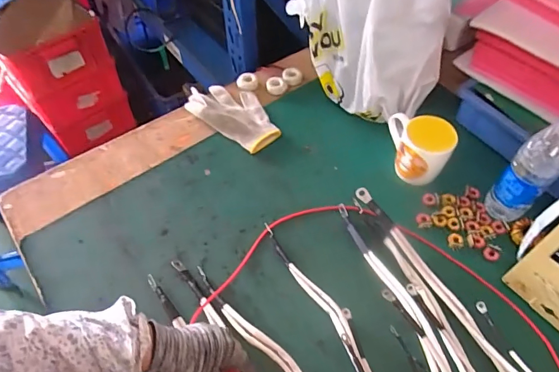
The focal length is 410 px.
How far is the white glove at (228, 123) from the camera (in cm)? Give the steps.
Endpoints: (192, 87), (276, 140)
True size ≈ 19.6 cm
Size in pixels = √((276 − 192)² + (140 − 87)²) = 99 px
Depth = focal length × true size / size in pixels = 410 × 19.6 / 99 = 81.2 cm
